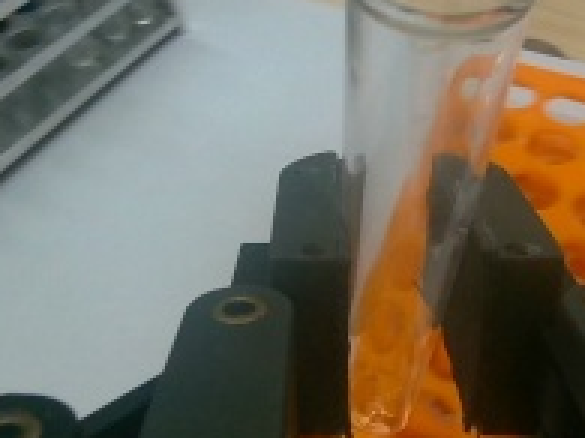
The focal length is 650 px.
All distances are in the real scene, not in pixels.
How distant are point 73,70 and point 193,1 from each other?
0.103 metres

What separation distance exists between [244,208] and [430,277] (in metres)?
0.209

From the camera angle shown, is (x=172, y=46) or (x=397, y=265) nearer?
(x=397, y=265)

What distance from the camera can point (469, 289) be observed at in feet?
0.269

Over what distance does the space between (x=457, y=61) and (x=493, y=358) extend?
40 mm

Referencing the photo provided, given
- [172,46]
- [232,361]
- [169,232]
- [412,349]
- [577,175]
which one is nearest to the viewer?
[232,361]

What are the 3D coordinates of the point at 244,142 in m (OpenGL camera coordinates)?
(-0.022, 0.036, -0.314)

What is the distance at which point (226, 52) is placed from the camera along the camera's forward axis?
36.4 centimetres

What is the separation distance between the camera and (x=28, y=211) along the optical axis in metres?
0.299

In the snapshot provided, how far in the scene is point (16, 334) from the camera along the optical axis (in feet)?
0.841

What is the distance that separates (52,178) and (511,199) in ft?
0.867

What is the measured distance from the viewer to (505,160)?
0.220m

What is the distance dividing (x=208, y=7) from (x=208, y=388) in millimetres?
365

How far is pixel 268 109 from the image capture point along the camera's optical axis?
1.077 ft

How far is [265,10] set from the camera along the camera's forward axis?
15.25 inches

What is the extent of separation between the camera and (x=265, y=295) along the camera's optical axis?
0.256 feet

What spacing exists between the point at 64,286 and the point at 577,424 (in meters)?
0.233

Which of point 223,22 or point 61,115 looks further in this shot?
point 223,22

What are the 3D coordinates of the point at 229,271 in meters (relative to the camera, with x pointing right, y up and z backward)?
(-0.025, -0.021, -0.265)

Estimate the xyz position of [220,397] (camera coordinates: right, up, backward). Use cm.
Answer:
(-0.7, -1.7, -6.2)

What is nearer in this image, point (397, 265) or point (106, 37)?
point (397, 265)

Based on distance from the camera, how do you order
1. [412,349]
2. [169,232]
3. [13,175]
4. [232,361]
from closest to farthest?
[232,361] → [412,349] → [169,232] → [13,175]

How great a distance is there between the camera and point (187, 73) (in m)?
0.355
